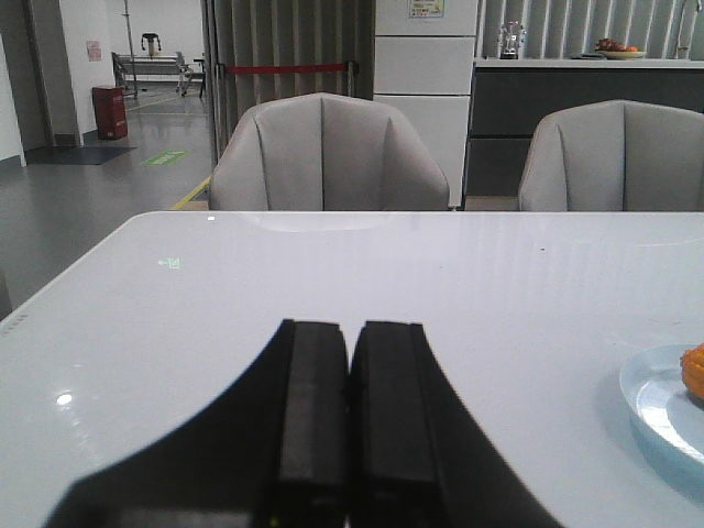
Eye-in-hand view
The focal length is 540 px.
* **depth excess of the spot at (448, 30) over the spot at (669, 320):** 2.362m
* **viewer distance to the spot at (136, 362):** 0.481m
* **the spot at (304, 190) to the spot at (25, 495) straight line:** 0.861m
